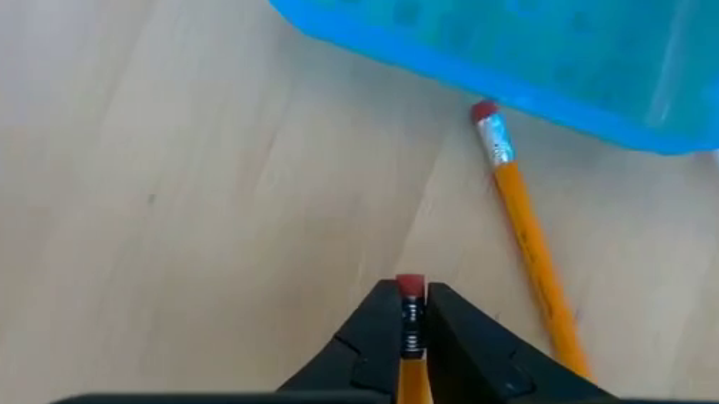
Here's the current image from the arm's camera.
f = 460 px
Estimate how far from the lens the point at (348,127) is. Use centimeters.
13.7 cm
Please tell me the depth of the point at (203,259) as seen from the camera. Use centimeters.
13.0 cm
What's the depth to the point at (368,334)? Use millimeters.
76 mm
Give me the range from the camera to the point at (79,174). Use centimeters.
13.0 cm
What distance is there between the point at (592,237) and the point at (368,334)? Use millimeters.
97 mm
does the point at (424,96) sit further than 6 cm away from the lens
yes
